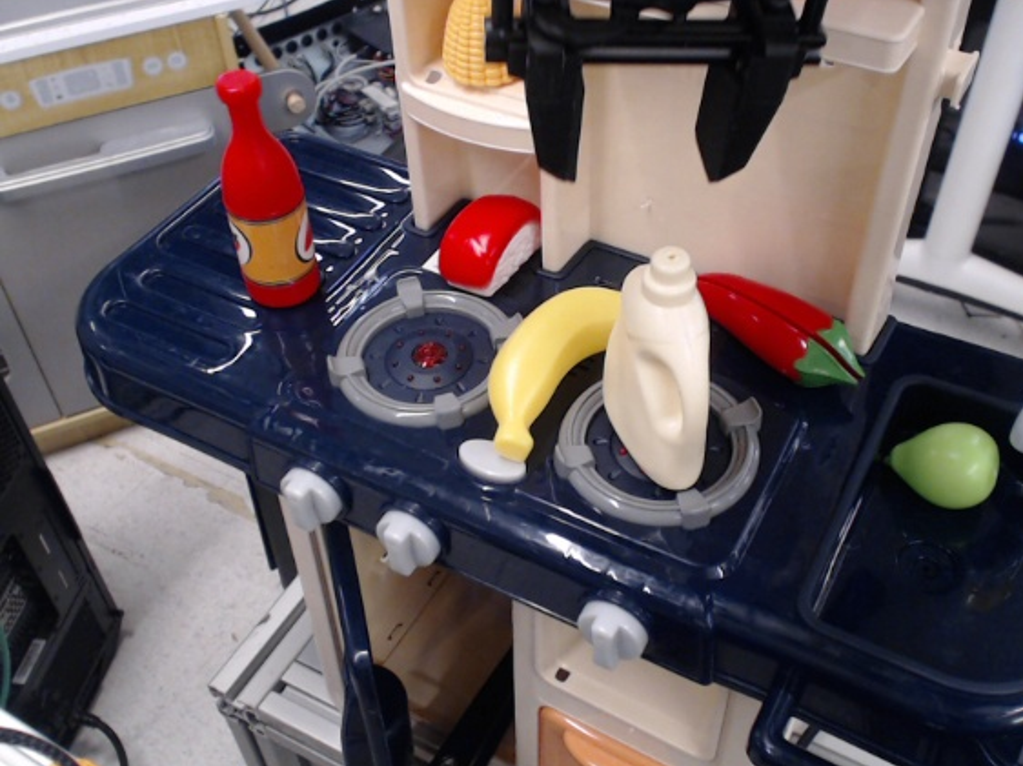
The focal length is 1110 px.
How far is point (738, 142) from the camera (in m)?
0.34
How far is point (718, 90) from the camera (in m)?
0.35
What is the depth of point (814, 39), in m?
0.33
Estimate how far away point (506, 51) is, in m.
0.32
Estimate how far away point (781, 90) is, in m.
0.33
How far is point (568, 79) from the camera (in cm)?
31.7
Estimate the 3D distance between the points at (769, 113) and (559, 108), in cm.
6.4
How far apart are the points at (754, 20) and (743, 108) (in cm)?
2.5
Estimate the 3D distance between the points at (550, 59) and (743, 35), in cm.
5.9
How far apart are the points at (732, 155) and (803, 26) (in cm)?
4.4
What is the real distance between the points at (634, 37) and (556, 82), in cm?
2.7
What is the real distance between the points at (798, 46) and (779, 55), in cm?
1.3
